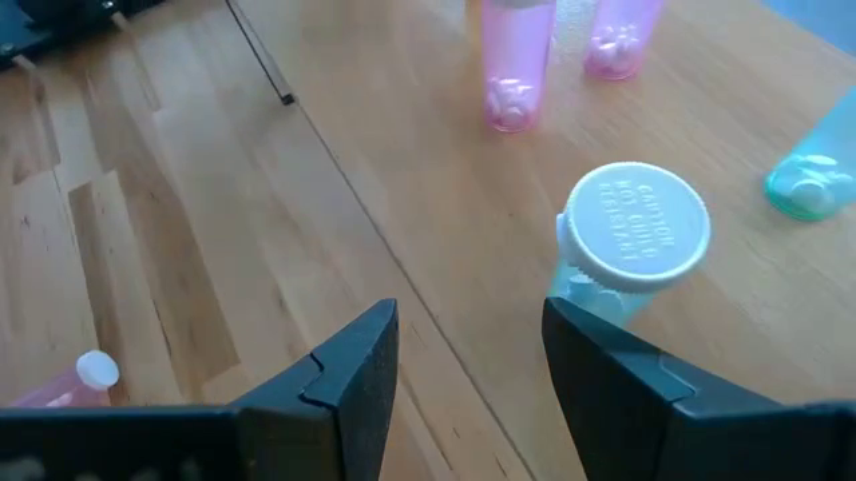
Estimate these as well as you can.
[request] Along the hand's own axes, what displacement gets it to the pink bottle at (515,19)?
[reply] right by 1.3 cm, then up by 7.2 cm, then forward by 4.6 cm
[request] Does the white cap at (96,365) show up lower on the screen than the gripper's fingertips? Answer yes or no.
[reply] yes
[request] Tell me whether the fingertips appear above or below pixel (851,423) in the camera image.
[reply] above
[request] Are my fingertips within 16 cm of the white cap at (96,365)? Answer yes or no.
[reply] no
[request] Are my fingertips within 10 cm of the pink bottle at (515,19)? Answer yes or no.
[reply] yes
